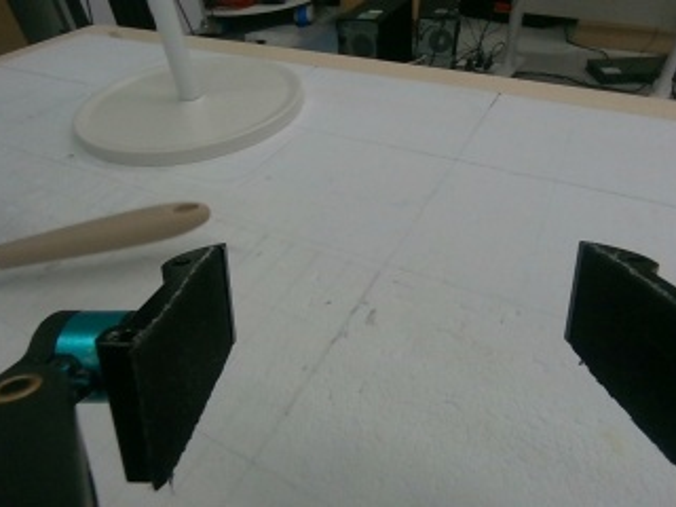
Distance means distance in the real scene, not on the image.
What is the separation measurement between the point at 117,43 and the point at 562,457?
2.259 ft

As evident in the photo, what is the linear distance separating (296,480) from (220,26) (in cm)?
305.9

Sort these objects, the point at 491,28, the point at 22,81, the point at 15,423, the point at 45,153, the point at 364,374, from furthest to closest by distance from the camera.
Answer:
the point at 491,28, the point at 22,81, the point at 45,153, the point at 364,374, the point at 15,423

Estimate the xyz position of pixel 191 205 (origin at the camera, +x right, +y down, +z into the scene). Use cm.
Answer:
(-8.2, -2.7, 26.1)

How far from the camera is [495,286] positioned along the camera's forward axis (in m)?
0.244

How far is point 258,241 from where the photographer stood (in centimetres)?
28.6

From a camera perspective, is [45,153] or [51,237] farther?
[45,153]

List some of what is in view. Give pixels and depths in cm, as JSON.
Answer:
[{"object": "handle", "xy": [96, 239], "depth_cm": 25.4}]

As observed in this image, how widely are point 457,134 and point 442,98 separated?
7.1cm

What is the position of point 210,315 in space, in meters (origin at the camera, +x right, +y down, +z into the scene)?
(-0.025, 0.012, 0.090)

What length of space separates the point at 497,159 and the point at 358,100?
0.156 metres

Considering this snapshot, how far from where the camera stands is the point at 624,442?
0.178 metres

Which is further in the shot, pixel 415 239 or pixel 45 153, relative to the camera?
pixel 45 153

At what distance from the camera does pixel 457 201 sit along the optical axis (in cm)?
30.2

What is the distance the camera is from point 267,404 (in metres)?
0.203

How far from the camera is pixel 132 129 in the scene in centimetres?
39.2

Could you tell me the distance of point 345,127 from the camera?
0.390 m

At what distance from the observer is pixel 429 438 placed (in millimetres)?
186
